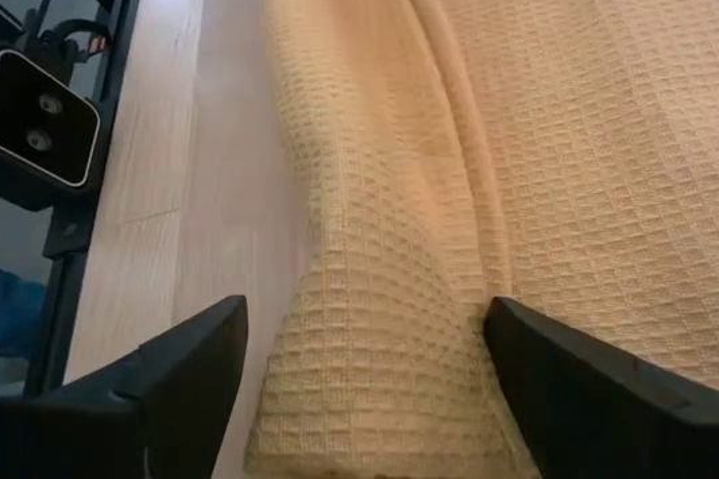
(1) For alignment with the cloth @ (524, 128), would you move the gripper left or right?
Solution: right
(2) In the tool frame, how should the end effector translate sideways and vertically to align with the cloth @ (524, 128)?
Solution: 0.05 m to the right and 0.04 m up
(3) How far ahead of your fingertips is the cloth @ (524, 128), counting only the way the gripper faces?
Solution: 0.04 m
